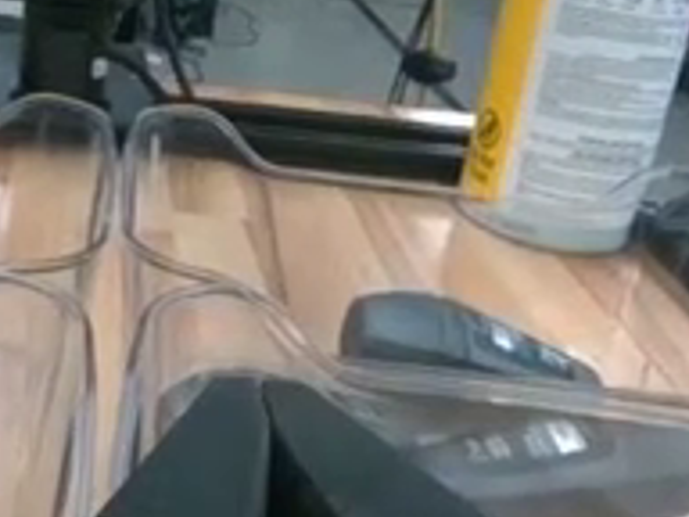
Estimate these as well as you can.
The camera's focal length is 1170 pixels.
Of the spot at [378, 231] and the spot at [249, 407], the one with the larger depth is the spot at [378, 231].
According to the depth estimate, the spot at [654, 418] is thirty-five centimetres from the camera.
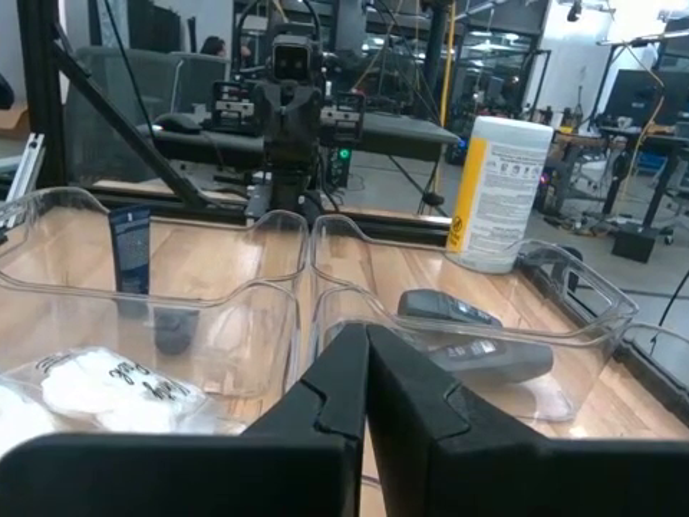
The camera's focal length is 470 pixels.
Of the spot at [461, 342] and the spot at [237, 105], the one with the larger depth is the spot at [237, 105].
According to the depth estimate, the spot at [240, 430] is thirty-two centimetres from the camera.
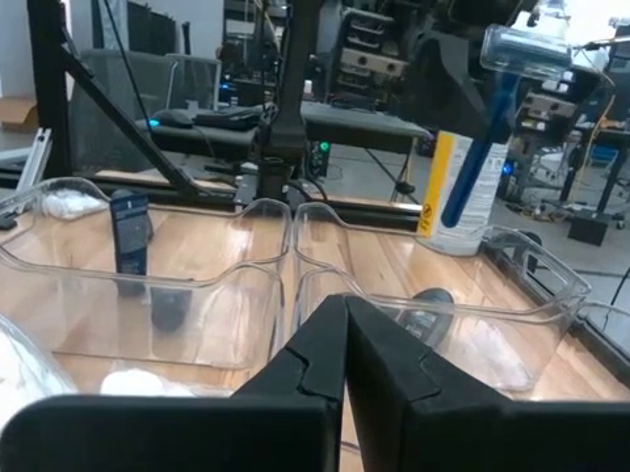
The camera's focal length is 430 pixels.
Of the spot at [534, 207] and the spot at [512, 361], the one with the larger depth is the spot at [534, 207].
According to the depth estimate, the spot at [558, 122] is thirty centimetres from the camera.
